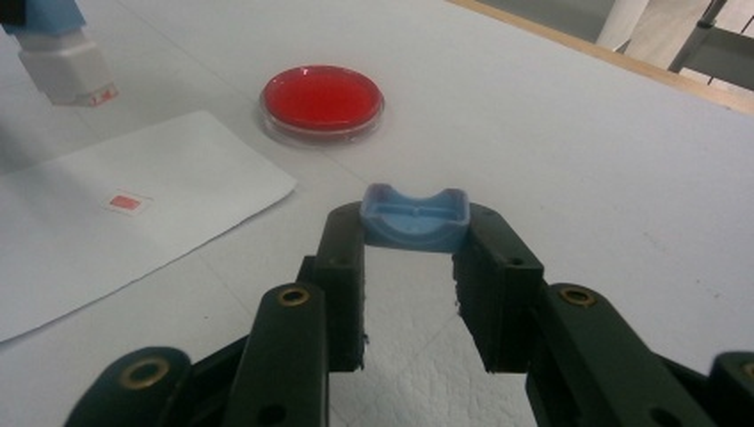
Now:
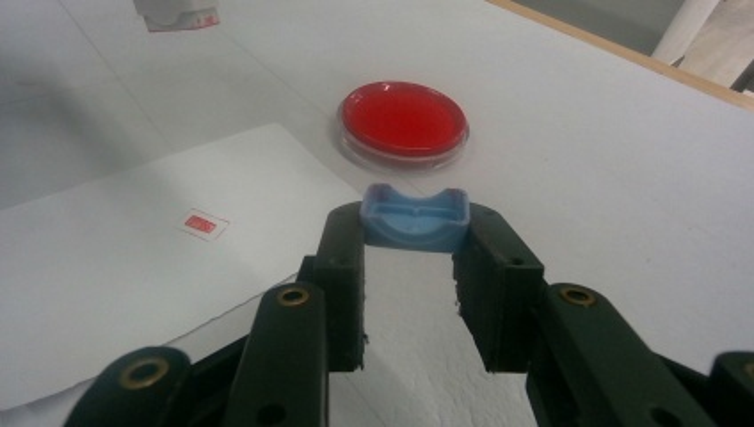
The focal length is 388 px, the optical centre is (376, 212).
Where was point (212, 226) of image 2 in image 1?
[136, 204]
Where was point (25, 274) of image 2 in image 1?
out of view
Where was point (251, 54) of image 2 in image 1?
[182, 48]
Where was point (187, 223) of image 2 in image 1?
[112, 202]
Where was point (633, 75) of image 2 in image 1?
[550, 51]
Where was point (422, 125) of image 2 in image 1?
[340, 103]
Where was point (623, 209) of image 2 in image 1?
[525, 166]
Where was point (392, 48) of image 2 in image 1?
[322, 37]
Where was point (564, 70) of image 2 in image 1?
[486, 49]
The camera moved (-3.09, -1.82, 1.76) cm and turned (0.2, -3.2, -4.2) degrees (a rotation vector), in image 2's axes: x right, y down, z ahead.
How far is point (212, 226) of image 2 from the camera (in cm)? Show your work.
In image 1: (136, 204)
Lens distortion: small
Without the rotation = (136, 204) rotated by (-0.2, 3.2, 4.2) degrees = (166, 189)
Disparity in x = 166 - 212 = -46 px
Pixels from centre = 166 - 376 = -210 px
Depth = (focal length * move right - pixels from centre * move ahead) / disparity = (388 * (-3.09) - (-210) * 1.76) / (-46) = (-1198.92 - (-369.6)) / (-46) = -829.32 / (-46) = 18.0 cm
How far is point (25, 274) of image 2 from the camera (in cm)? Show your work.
In image 1: out of view, so can't triangulate
Estimated depth ≈ 15.2 cm
